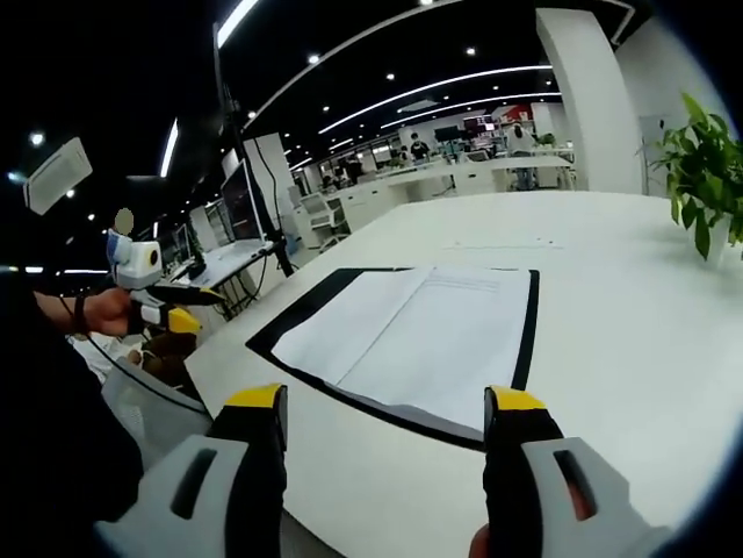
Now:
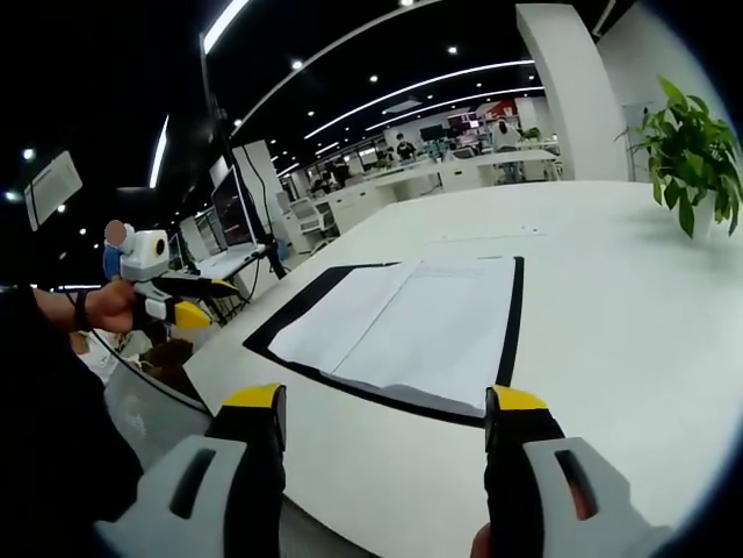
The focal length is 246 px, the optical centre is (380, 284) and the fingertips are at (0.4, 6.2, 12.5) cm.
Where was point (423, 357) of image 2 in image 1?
[433, 375]
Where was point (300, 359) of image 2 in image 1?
[304, 367]
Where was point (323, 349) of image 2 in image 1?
[328, 357]
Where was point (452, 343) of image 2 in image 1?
[463, 360]
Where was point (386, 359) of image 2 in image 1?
[393, 373]
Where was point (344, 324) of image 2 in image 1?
[351, 332]
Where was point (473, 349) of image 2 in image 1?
[484, 369]
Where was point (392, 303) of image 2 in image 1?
[403, 312]
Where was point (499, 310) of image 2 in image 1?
[513, 326]
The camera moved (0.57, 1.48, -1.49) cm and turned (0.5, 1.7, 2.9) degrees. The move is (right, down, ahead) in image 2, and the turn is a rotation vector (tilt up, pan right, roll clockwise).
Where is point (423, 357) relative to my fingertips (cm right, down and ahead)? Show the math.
In image 1: (433, 375)
Lens distortion: too large to triangulate
Depth by eye ≈ 26.2 cm
Right of the camera ≈ 4.7 cm
Down from the camera ≈ 8.1 cm
From the fingertips = (right, down, depth) − fingertips = (4.7, 8.1, 26.2) − (0.4, 6.2, 12.5) = (4.3, 1.9, 13.7) cm
Between the fingers? no
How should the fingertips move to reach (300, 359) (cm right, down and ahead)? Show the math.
In image 1: (304, 367)
Lens distortion: small
Corrected for the turn = (304, 367) rotated by (-0.5, -1.7, -2.9) degrees = (300, 374)
Parallax in y = 374 − 359 = 15 px
Pixels from centre = 374 − 284 = 90 px
Depth = (focal length × move down − pixels from centre × move ahead) ÷ parallax = (246 × 1.48 − 90 × (-1.49)) ÷ 15 = (364.08 − (-134.1)) ÷ 15 = 498.18 ÷ 15 = 33.2 cm
Right of the camera ≈ -11.7 cm
Down from the camera ≈ 10.9 cm
From the fingertips = (right, down, depth) − fingertips = (-11.7, 10.9, 33.2) − (0.4, 6.2, 12.5) = (-12.1, 4.7, 20.7) cm
Between the fingers? no
